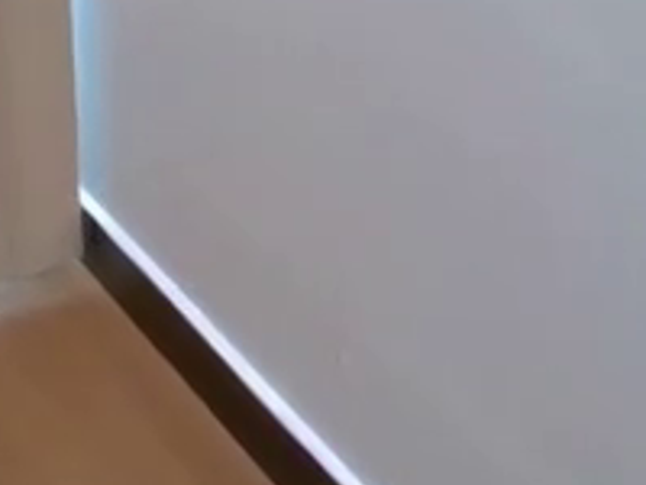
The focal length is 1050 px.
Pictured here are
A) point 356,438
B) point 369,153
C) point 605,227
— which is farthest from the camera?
point 356,438

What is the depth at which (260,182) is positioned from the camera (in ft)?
2.882

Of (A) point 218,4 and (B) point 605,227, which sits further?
(A) point 218,4

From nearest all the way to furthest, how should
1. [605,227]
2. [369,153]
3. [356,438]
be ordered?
[605,227] < [369,153] < [356,438]

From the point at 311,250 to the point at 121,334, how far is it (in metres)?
0.401

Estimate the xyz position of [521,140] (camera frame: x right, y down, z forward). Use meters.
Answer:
(0.113, -0.059, 0.621)

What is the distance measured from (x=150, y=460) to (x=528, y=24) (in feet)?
2.046

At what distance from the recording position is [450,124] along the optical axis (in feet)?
2.183

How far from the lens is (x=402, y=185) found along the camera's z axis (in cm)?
72.7

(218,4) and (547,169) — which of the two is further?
(218,4)

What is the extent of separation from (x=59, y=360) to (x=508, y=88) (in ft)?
2.244

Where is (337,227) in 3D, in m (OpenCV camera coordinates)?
(0.011, -0.011, 0.809)

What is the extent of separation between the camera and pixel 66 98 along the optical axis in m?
1.077

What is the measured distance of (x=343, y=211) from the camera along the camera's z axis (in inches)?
31.17

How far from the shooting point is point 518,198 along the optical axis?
0.639m

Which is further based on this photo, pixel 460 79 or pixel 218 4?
pixel 218 4

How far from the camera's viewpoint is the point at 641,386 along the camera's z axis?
61.0 cm

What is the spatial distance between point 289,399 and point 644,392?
0.410m

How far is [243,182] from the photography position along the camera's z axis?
899 millimetres

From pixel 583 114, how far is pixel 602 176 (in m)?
0.034

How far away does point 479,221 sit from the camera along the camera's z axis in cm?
67.2

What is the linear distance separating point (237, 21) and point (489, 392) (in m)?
0.341

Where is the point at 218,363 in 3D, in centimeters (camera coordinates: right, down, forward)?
(-10.3, 12.0, 104.3)
